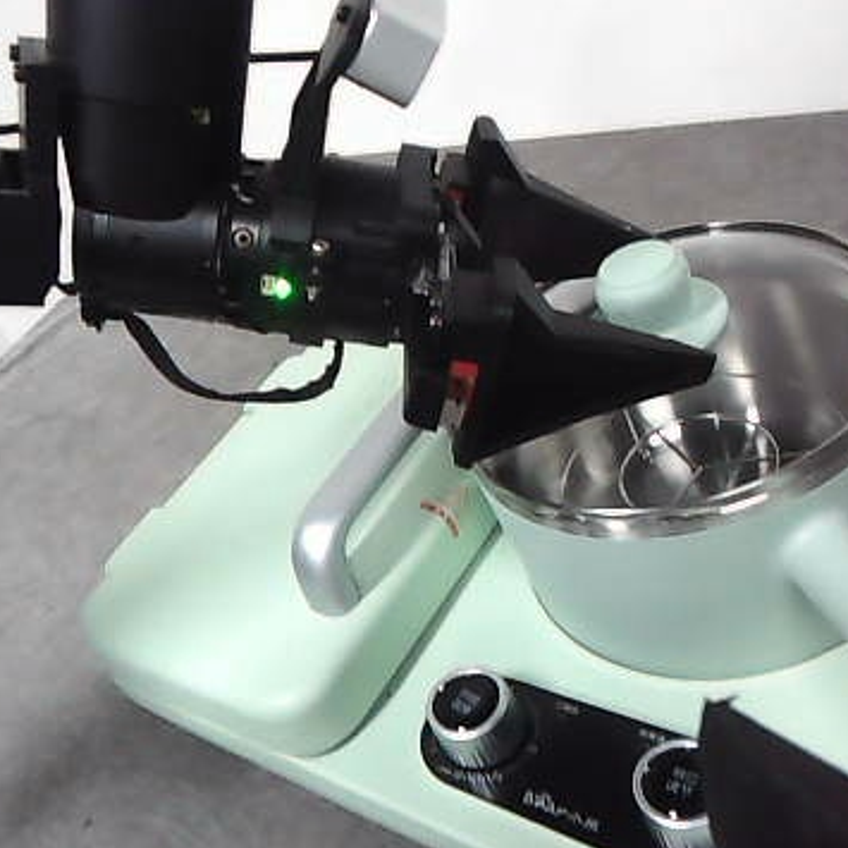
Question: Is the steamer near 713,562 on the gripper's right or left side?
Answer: I'd say right.

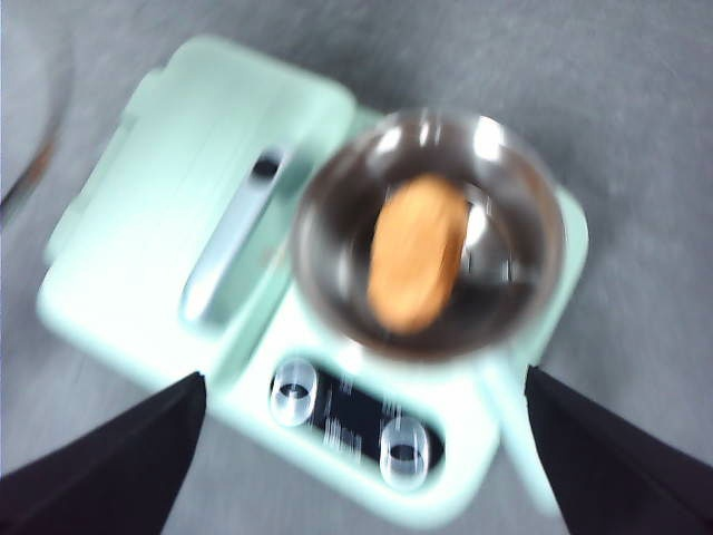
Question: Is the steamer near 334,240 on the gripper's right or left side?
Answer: I'd say left.

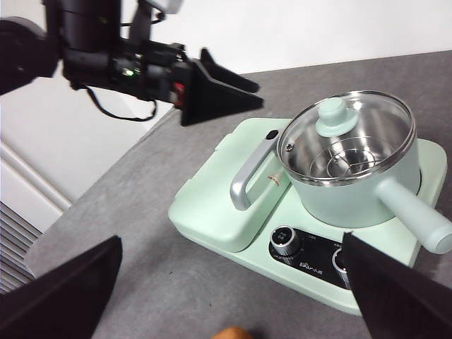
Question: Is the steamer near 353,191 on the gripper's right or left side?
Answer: I'd say right.

